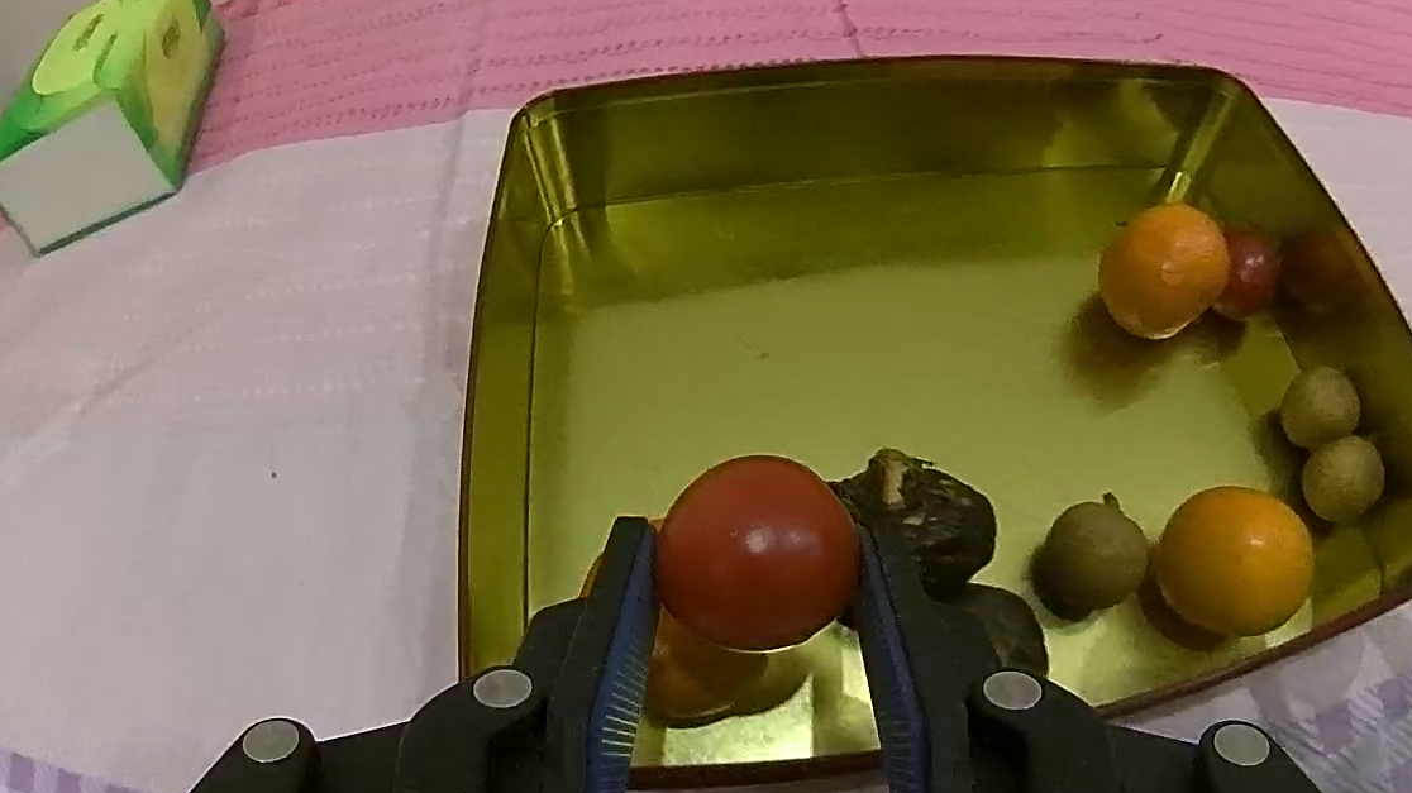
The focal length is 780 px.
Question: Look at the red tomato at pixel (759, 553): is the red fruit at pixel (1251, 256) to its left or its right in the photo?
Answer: right

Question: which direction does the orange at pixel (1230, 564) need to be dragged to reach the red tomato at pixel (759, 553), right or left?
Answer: left

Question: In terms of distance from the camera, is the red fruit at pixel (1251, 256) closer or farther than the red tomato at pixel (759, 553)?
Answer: farther

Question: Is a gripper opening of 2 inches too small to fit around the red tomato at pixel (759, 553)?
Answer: no

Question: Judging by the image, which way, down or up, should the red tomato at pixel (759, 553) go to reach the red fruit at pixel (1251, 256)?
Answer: up

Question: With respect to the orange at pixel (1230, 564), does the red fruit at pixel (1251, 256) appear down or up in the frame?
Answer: up

